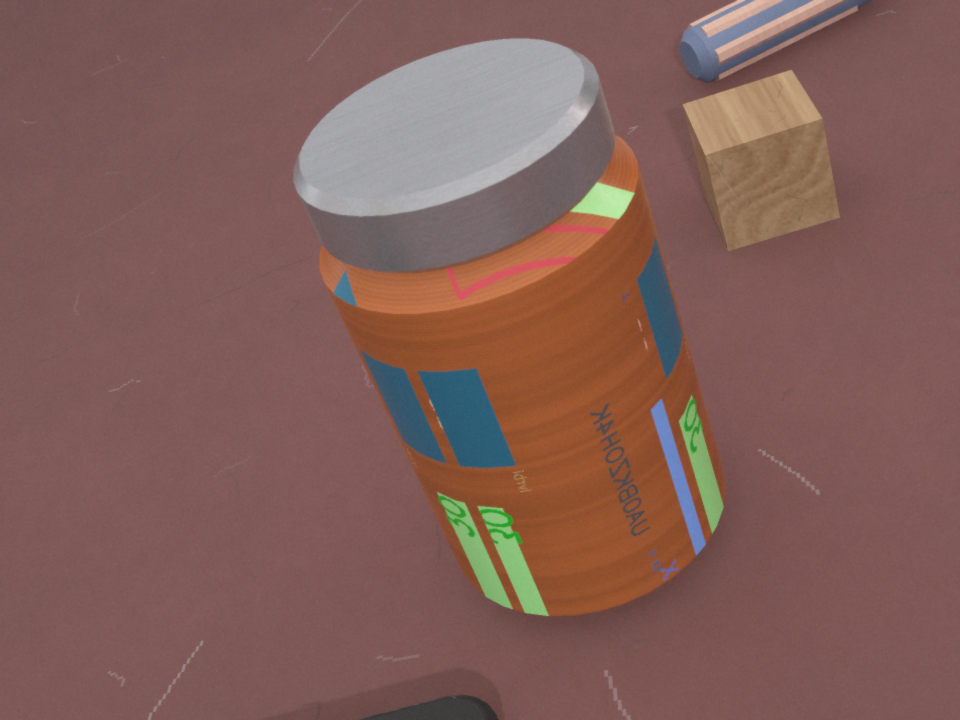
Please determine how far apart the block seen at (762, 159) and the jar seen at (518, 321) are. Report lengths in centimeters. 14.2 centimeters
I'm trying to figure out if the jar seen at (518, 321) or the block seen at (762, 159) is closer to the camera. Which? The jar
What's the depth to the spot at pixel (302, 167) (centimeters)? 21.9 centimeters
depth from camera for the spot at pixel (416, 199)
Report lengths in centimeters. 19.9 centimeters
Which is further into the scene, the spot at pixel (835, 8) or the spot at pixel (495, 419)? The spot at pixel (835, 8)
From the viewpoint of this shot, is the spot at pixel (733, 50) under 67 centimeters away? Answer yes or no. Yes
camera to the spot at pixel (482, 155) distance pls
Report lengths in centimeters. 20.2 centimeters
